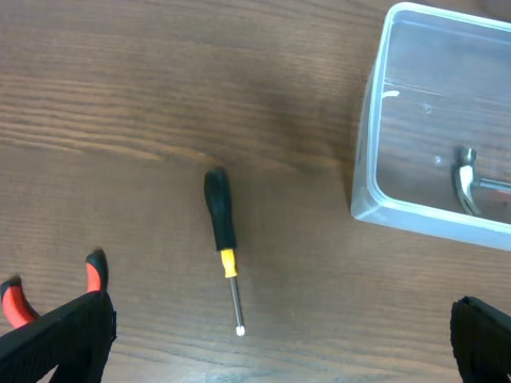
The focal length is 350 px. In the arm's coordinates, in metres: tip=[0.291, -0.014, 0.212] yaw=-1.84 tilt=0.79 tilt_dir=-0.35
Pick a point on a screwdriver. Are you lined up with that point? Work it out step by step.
Screwdriver: at (216, 185)
Where the gripper would land if lowered straight down: (260, 311)
Gap right in the image ≈ -0.045 m
Gap up in the image ≈ 0.111 m
Image right, in the arm's axes = (cos(yaw), sin(yaw)) = (cos(-1.84), sin(-1.84)) = (-0.266, -0.964)
Image up, in the arm's axes = (-sin(yaw), cos(yaw)) = (0.964, -0.266)
Move = gap right * image right + gap up * image up = -0.045 * (-0.266, -0.964) + 0.111 * (0.964, -0.266) = (0.119, 0.014) m
Goal = tip + move = (0.291, -0.014) + (0.119, 0.014) = (0.410, 0.000) m
Length of the move = sqrt(0.119^2 + 0.014^2) = 0.120 m
Lined up (within 0.02 m)? 0.120 >= 0.02, so no
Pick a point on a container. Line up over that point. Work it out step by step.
Container: at (496, 88)
Where the gripper would land if lowered straight down: (260, 311)
Gap right in the image ≈ 0.244 m
Gap up in the image ≈ 0.228 m
Image right, in the arm's axes = (cos(yaw), sin(yaw)) = (cos(-1.84), sin(-1.84)) = (-0.266, -0.964)
Image up, in the arm's axes = (-sin(yaw), cos(yaw)) = (0.964, -0.266)
Move = gap right * image right + gap up * image up = 0.244 * (-0.266, -0.964) + 0.228 * (0.964, -0.266) = (0.155, -0.296) m
Goal = tip + move = (0.291, -0.014) + (0.155, -0.296) = (0.446, -0.310) m
Length of the move = sqrt(0.155^2 + (-0.296)^2) = 0.334 m
Already lined up (within 0.02 m)? 0.334 >= 0.02, so no
